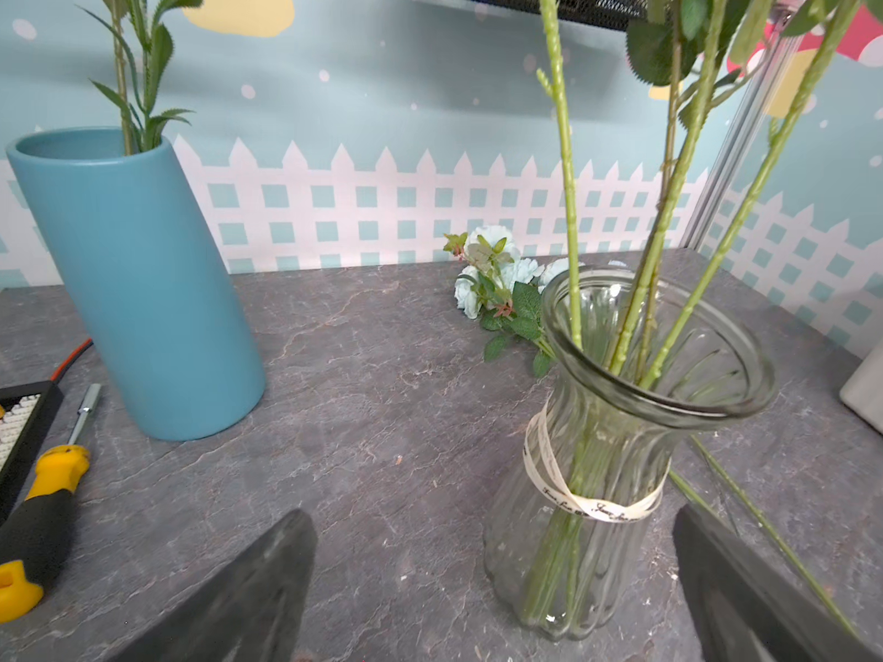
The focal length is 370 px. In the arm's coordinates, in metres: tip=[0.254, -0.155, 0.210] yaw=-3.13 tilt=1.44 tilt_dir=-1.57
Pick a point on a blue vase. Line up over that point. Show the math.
Blue vase: at (118, 217)
Spot straight below the gripper: below the image
Error right in the image ≈ -0.220 m
Error up in the image ≈ 0.160 m
Image right, in the arm's axes = (cos(yaw), sin(yaw)) = (cos(-3.13), sin(-3.13)) = (-1.000, -0.012)
Image up, in the arm's axes = (-sin(yaw), cos(yaw)) = (0.012, -1.000)
Move = error right × image right + error up × image up = -0.220 × (-1.000, -0.012) + 0.160 × (0.012, -1.000) = (0.222, -0.157) m
Goal = tip + move = (0.254, -0.155) + (0.222, -0.157) = (0.476, -0.312) m
Distance to move = √(0.222² + (-0.157)²) = 0.272 m
Lined up before moving (within 0.02 m)? 0.272 ≥ 0.02, so no
